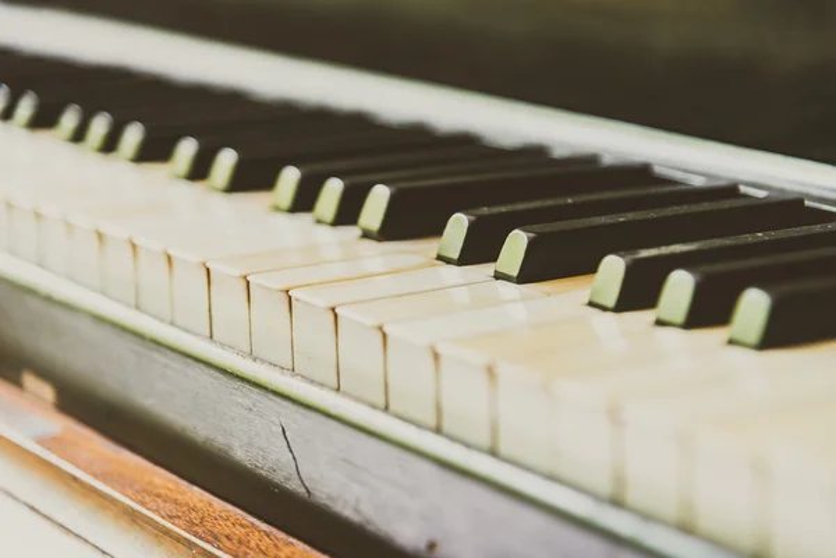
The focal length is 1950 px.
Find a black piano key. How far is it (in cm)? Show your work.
Pixel: (634, 233)
Edge pixels: (498, 258), (804, 205)
Span in pixels = √((804 − 498)² + (258 − 205)²) = 311 px
Physical span ≈ 7.5 cm
Distance = focal length × physical span ÷ span in pixels = 1950 × 7.5 ÷ 311 = 47.0 cm
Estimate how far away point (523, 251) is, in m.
0.46
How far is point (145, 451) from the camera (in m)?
0.55
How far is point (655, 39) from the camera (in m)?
0.57
